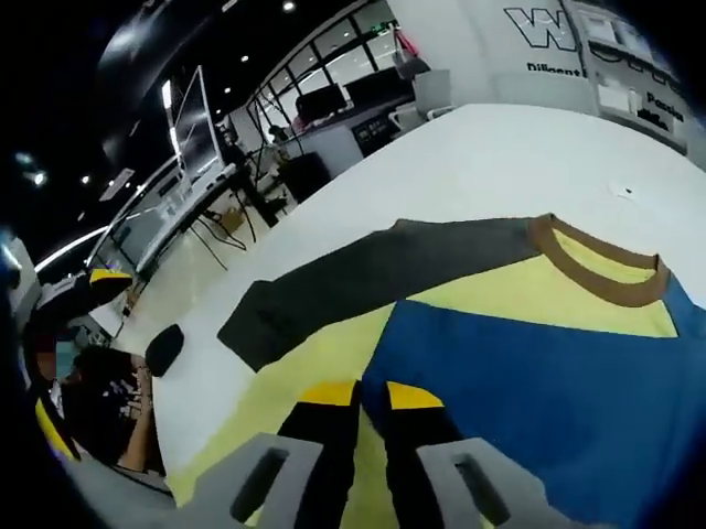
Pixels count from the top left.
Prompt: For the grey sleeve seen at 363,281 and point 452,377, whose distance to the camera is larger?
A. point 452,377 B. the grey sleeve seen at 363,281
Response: B

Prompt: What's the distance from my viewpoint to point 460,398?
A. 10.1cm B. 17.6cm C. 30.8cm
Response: A

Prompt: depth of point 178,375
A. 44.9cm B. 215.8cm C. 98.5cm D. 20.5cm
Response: D

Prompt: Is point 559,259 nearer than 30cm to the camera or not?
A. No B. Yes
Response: B

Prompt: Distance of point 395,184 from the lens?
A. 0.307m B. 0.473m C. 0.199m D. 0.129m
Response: A

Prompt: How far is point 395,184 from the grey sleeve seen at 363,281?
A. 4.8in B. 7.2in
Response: B

